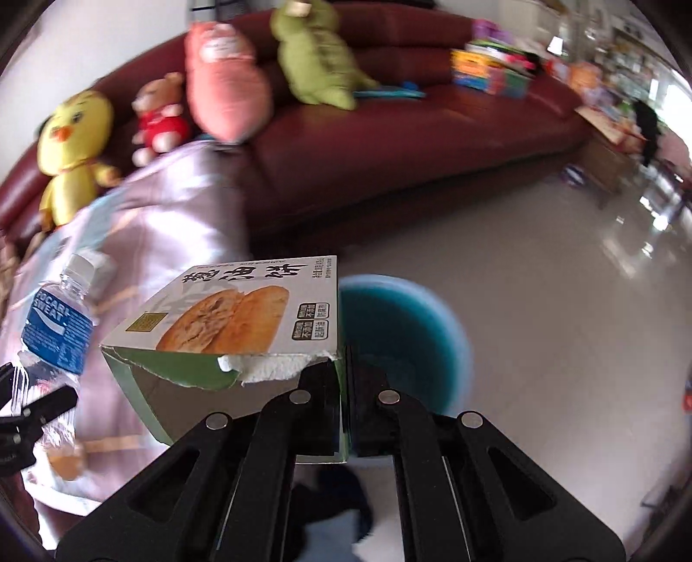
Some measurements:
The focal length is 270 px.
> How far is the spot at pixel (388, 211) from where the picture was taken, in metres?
0.727
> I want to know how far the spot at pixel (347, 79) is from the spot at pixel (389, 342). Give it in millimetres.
753
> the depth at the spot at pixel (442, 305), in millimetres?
309
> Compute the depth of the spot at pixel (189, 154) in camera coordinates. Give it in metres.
0.441
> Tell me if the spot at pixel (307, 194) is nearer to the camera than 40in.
Yes.
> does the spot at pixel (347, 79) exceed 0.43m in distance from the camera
Yes.
